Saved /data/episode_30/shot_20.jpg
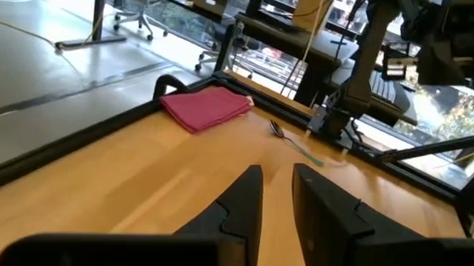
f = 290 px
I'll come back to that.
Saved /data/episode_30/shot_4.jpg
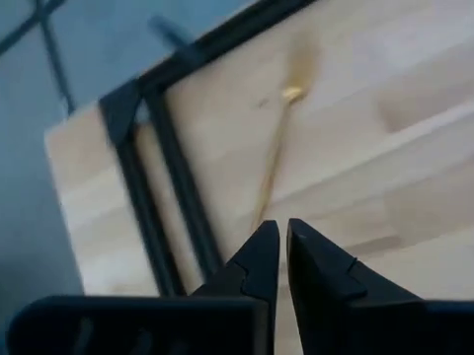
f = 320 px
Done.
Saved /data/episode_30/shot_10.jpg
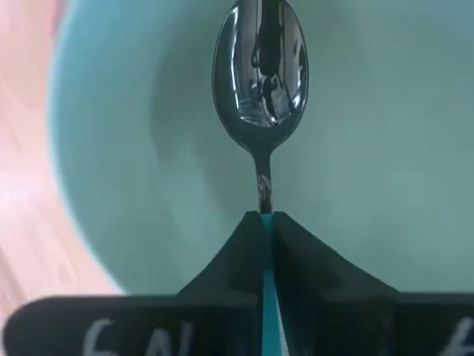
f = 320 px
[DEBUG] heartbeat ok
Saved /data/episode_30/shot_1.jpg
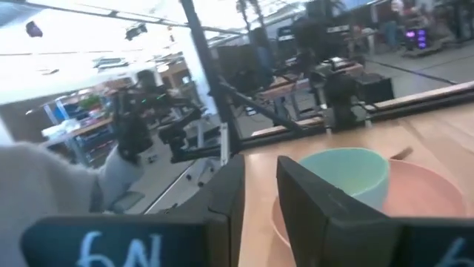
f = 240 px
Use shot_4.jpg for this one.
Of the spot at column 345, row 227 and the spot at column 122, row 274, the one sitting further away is the spot at column 122, row 274.
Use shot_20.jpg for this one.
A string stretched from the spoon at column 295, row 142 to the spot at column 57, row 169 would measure 513 mm.
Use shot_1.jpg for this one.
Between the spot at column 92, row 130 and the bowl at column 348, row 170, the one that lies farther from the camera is the spot at column 92, row 130.
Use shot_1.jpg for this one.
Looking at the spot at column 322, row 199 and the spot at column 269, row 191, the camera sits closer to the spot at column 322, row 199.
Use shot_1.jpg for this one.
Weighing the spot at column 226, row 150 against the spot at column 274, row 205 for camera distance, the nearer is the spot at column 274, row 205.
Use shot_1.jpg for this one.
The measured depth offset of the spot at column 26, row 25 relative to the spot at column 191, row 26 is 3102 mm.
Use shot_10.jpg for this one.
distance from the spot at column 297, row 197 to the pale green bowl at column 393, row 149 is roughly 54 mm
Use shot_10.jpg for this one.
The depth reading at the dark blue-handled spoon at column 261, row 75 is 107 mm.
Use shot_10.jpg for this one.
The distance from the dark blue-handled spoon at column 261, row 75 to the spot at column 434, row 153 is 108 mm.
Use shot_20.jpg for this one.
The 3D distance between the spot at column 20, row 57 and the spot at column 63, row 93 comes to 572 mm.
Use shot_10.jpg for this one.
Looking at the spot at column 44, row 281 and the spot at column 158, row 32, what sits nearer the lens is the spot at column 158, row 32.
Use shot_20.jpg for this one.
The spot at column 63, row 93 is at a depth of 2081 mm.
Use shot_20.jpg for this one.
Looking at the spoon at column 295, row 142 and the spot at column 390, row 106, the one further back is the spot at column 390, row 106.
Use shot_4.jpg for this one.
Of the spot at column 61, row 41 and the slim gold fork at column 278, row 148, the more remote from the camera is the spot at column 61, row 41.
